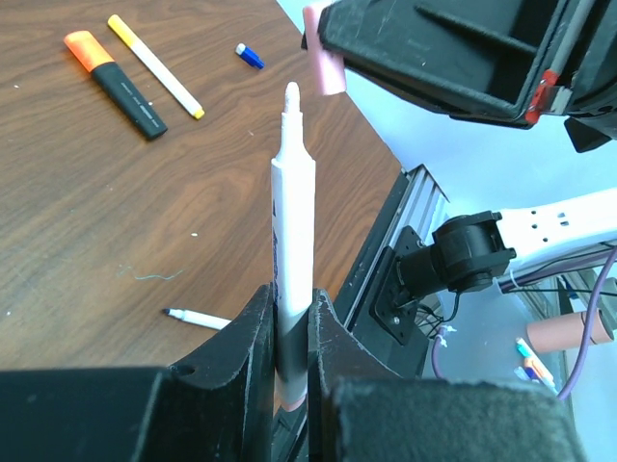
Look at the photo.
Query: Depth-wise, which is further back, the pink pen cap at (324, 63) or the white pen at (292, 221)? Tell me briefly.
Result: The more distant is the pink pen cap.
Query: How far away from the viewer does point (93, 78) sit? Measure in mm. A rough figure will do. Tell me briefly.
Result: 328 mm or so.
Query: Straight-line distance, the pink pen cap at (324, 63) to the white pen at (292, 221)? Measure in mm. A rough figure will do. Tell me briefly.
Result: About 64 mm, straight-line.
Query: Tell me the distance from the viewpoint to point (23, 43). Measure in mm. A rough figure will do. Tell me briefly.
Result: I'd say 303 mm.
